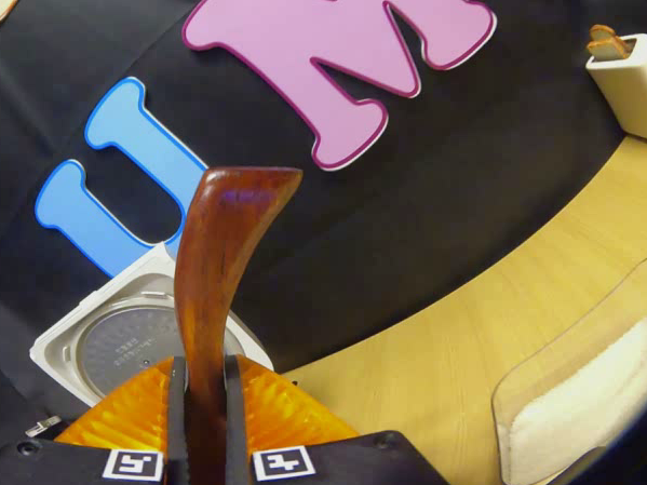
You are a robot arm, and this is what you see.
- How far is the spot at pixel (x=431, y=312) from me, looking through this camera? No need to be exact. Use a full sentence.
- The depth of the spot at pixel (x=431, y=312) is 0.61 m.
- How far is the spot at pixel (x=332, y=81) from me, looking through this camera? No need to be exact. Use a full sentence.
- The depth of the spot at pixel (x=332, y=81) is 0.39 m.
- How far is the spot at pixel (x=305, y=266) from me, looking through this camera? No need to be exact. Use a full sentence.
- The depth of the spot at pixel (x=305, y=266) is 0.52 m.
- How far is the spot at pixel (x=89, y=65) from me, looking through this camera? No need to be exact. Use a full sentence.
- The depth of the spot at pixel (x=89, y=65) is 0.35 m.
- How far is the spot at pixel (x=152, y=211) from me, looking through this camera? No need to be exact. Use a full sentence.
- The depth of the spot at pixel (x=152, y=211) is 0.45 m.
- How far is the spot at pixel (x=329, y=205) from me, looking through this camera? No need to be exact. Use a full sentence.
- The depth of the spot at pixel (x=329, y=205) is 0.48 m.
